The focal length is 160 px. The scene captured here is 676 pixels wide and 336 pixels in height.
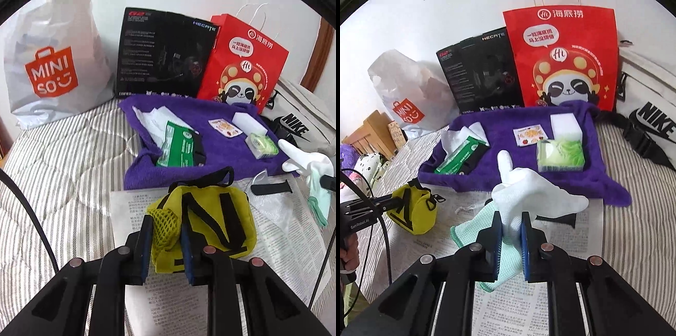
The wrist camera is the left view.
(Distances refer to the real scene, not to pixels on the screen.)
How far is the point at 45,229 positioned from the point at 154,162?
16.2 cm

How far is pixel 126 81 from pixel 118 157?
0.205 metres

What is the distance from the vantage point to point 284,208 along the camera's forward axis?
219 mm

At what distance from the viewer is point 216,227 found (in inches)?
4.75

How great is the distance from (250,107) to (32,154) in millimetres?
509

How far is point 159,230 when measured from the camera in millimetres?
105

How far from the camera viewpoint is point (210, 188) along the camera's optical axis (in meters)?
0.146

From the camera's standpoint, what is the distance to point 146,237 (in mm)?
88

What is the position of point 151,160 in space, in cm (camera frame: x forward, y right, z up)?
(18.6, -1.9, 0.8)

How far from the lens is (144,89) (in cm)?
34.6

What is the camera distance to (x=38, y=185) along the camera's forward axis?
0.169m

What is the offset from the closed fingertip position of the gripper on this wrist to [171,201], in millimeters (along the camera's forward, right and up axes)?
(-9, 5, 19)

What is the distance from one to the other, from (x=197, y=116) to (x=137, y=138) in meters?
0.157

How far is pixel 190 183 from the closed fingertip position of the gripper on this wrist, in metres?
0.040

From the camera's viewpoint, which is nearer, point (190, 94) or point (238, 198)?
point (238, 198)

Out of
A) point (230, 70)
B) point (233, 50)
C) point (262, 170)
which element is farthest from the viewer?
point (230, 70)

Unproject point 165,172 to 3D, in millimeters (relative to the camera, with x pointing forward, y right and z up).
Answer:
(180, -2, -5)

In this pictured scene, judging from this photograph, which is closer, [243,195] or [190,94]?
[243,195]

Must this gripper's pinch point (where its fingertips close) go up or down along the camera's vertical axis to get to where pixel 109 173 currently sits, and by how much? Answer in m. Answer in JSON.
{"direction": "up", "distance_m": 0.037}

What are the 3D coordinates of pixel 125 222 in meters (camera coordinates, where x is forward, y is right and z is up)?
(0.162, -0.046, -0.059)

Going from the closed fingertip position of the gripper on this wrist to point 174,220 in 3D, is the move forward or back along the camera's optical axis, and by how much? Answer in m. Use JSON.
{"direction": "back", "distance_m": 0.022}

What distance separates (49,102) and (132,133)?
183mm

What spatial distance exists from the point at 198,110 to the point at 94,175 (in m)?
0.269

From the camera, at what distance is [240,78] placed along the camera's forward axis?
0.338 m

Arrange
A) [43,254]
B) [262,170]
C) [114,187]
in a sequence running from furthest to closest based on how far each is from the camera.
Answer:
[262,170] → [114,187] → [43,254]

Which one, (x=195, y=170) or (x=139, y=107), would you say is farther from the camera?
(x=139, y=107)

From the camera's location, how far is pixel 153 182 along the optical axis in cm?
18.3
